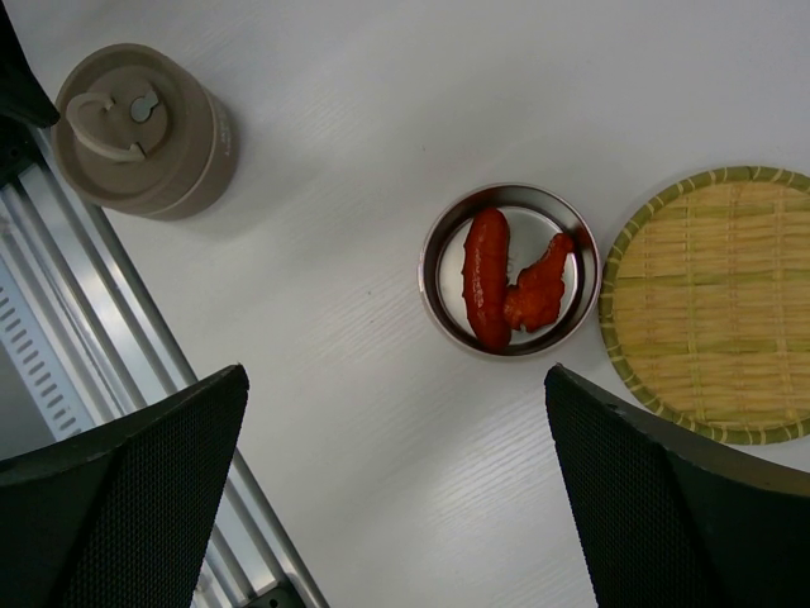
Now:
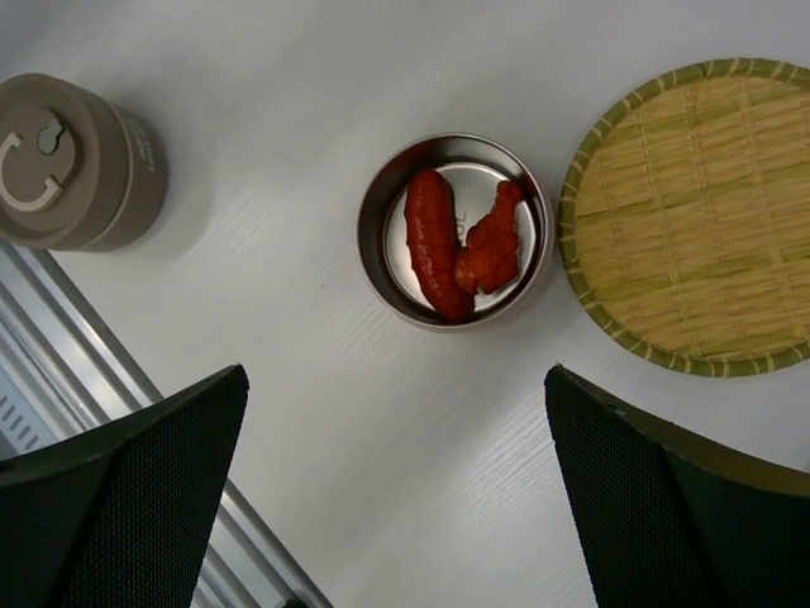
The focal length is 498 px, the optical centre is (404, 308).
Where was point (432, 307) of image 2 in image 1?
[473, 333]
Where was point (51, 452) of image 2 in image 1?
on the gripper
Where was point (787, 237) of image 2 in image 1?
[795, 330]
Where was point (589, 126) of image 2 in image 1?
[644, 200]
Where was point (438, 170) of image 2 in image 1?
[502, 211]
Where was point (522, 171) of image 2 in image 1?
[579, 228]
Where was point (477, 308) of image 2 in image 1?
[512, 342]
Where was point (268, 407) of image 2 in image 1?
[296, 397]
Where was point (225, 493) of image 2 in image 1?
[237, 471]
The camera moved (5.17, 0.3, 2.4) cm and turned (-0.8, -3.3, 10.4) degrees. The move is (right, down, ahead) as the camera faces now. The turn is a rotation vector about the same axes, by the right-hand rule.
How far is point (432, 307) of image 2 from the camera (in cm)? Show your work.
Same point in image 1: (473, 333)
Lens distortion: small
Without the rotation = (473, 333) rotated by (0.8, 3.3, -10.4) degrees = (505, 311)
Parallax in x = 505 − 432 = 73 px
Pixels from centre = 505 − 404 = 101 px
Depth = (focal length × move right − pixels from centre × move ahead) ÷ parallax = (498 × 5.17 − 101 × 2.4) ÷ 73 = (2574.66 − 242.4) ÷ 73 = 2332.26 ÷ 73 = 31.9 cm
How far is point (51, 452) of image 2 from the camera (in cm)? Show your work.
Same point in image 1: it moves with the camera, so can't triangulate
Depth ≈ 8.3 cm
